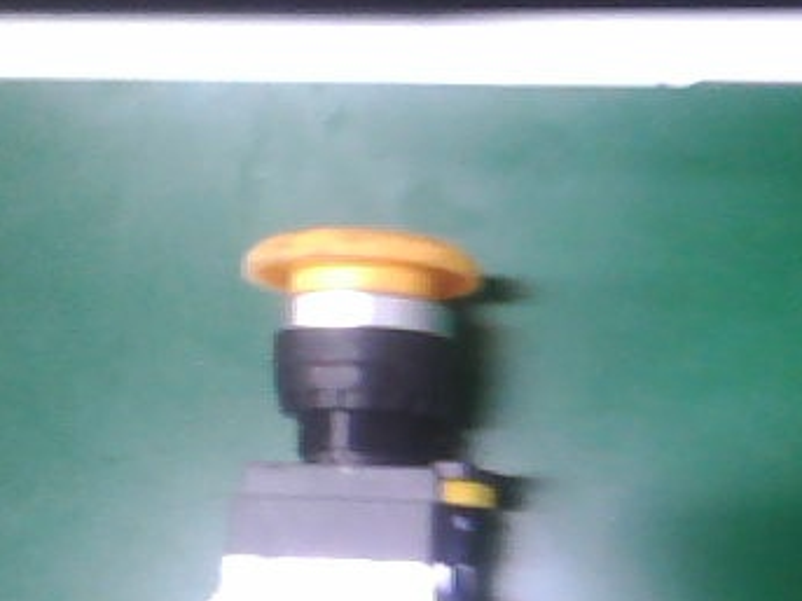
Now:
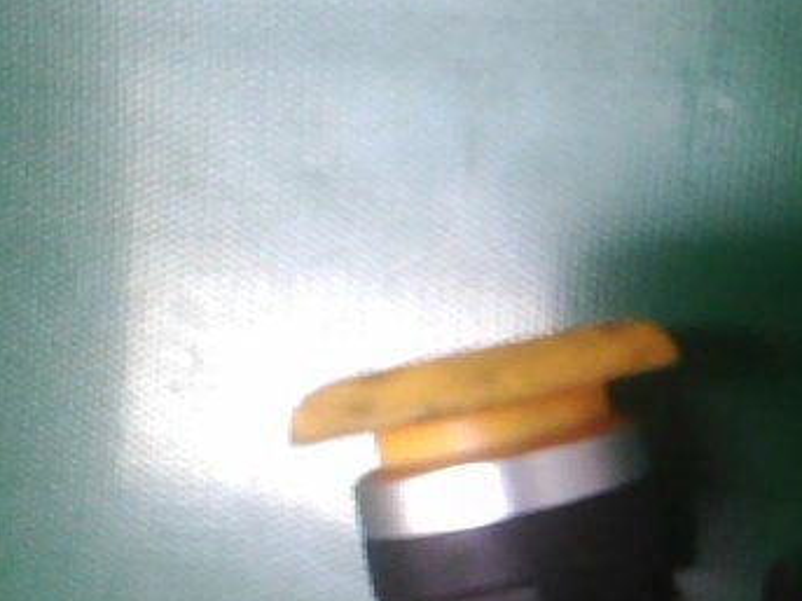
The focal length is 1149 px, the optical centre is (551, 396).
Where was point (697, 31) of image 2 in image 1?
[616, 143]
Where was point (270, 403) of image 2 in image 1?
hidden
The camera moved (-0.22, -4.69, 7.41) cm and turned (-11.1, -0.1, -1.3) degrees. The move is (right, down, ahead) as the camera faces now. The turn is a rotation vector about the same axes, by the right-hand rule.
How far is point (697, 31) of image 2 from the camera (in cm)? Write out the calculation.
In image 1: (616, 143)
Lens distortion: small
Corrected for the turn = (616, 143) rotated by (11.1, 0.1, 1.3) degrees = (631, -102)
Shift in y = -102 − 31 = -133 px
Pixels from centre = -102 − 396 = -498 px
Depth = (focal length × move down − pixels from centre × move ahead) / shift = (1149 × (-4.69) − (-498) × 7.41) / (-133) = (-5388.81 − (-3690.18)) / (-133) = -1698.63 / (-133) = 12.8 cm
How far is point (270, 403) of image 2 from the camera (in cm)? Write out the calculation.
In image 1: hidden, so can't triangulate
Depth by eye ≈ 13.4 cm
